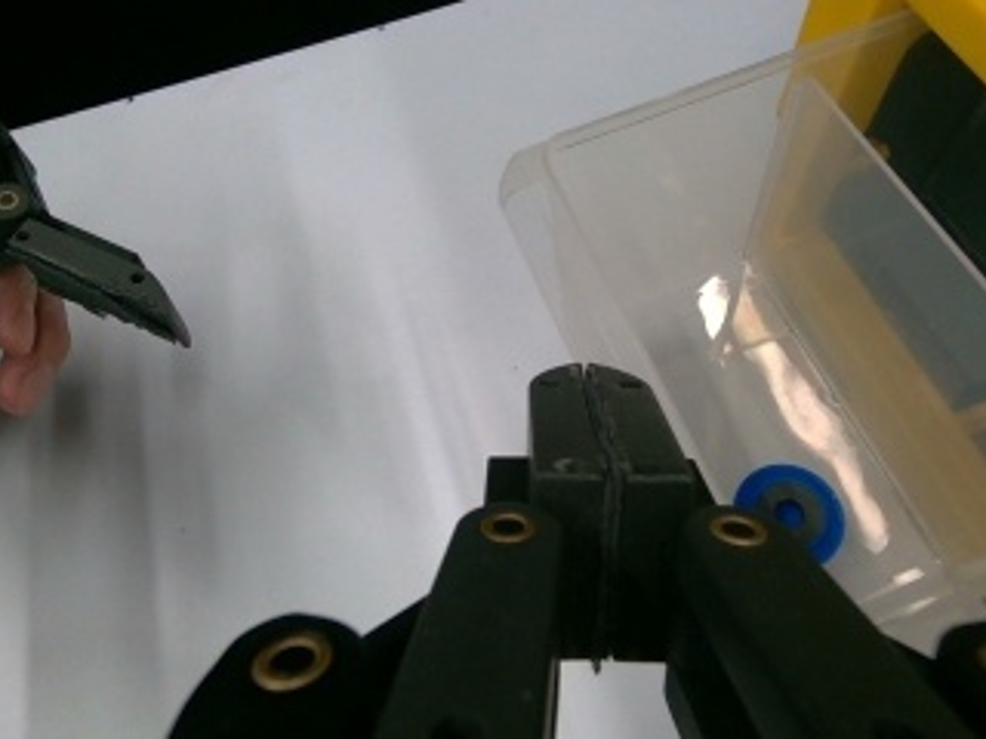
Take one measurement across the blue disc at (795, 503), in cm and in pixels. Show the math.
Physical size ≈ 3.0 cm
Endpoints: (750, 474), (843, 534)
Apparent size = sqrt((843 - 750)^2 + (534 - 474)^2) = 111 px
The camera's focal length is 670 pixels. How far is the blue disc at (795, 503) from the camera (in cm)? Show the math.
Depth = focal length * physical size / apparent size = 670 * 3.0 / 111 = 18.1 cm
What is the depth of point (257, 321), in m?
0.262
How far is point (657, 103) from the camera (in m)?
0.157
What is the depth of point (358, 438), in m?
0.236
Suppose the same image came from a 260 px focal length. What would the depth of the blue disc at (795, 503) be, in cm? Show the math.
Depth = focal length * physical size / apparent size = 260 * 3.0 / 111 = 7.0 cm
